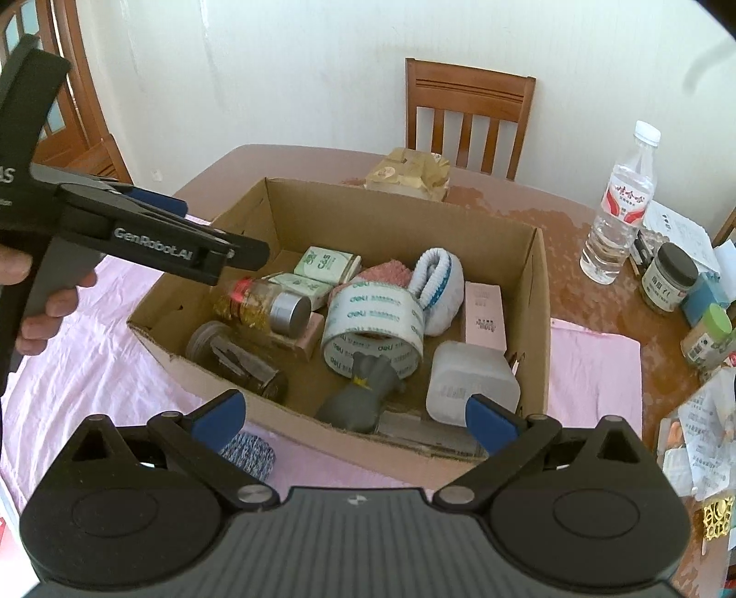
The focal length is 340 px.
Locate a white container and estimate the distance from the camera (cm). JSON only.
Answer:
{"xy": [468, 382], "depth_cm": 21.0}

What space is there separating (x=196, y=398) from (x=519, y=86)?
104.5 centimetres

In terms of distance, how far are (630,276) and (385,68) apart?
35.52 inches

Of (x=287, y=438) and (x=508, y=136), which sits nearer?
(x=287, y=438)

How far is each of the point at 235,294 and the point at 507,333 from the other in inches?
10.08

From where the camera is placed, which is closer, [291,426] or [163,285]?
[291,426]

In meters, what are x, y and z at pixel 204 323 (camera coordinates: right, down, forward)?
(-0.137, 0.006, 0.281)

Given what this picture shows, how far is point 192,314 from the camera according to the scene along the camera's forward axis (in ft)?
0.934

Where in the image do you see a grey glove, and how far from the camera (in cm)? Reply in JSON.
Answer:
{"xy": [364, 391], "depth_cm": 24.9}

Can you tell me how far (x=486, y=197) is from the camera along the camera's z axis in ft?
1.633

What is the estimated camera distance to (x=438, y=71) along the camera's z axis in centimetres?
77.8

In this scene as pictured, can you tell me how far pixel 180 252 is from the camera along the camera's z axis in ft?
0.404

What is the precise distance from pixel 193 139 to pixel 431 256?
4.850 ft

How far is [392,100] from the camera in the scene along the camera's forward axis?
3.048 ft

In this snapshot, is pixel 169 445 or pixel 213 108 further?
pixel 213 108

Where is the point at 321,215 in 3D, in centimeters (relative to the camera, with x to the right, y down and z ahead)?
(-4.0, -10.6, 34.7)

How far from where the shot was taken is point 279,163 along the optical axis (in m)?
0.585

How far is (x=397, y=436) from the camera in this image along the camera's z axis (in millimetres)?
220

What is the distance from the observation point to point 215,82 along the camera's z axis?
102.1 cm
